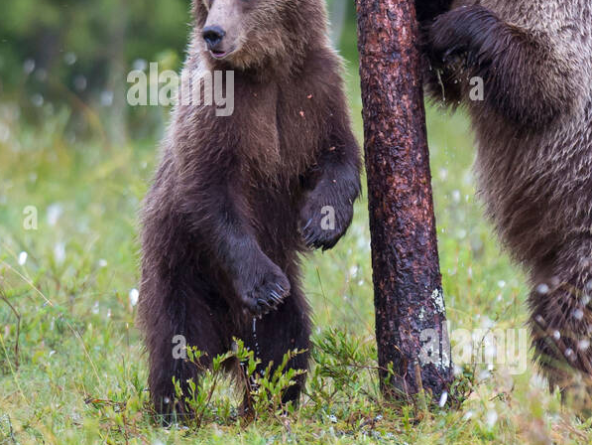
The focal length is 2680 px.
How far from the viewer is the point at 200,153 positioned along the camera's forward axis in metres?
11.4

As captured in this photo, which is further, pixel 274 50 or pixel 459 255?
pixel 459 255

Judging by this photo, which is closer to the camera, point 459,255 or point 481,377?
point 481,377

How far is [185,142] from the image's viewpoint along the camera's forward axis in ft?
38.0

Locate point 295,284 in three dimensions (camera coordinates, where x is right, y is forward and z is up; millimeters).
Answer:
(-5, 12089, -279)

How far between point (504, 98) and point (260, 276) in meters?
1.43

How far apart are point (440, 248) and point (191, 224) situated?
459 cm

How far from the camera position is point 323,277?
1531 centimetres

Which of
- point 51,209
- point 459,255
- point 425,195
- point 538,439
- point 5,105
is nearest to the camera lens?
point 538,439

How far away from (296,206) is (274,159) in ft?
1.27

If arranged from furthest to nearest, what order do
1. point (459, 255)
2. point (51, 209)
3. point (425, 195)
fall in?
point (51, 209) → point (459, 255) → point (425, 195)

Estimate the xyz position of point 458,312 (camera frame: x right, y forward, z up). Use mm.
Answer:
(809, 13397, -446)

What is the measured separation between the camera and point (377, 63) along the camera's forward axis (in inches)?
432

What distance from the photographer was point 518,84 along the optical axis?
37.7 feet

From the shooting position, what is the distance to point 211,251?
11.2 metres

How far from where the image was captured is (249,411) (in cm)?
1125

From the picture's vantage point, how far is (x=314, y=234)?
1099 cm

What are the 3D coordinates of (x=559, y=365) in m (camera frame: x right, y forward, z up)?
(1.12, 11.42, -0.60)

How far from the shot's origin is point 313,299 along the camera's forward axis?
579 inches

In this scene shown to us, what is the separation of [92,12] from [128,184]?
59.0 ft

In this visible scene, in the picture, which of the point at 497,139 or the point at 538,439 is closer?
the point at 538,439

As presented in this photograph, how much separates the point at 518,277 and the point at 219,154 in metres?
4.02

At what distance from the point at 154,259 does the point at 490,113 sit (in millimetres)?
1646
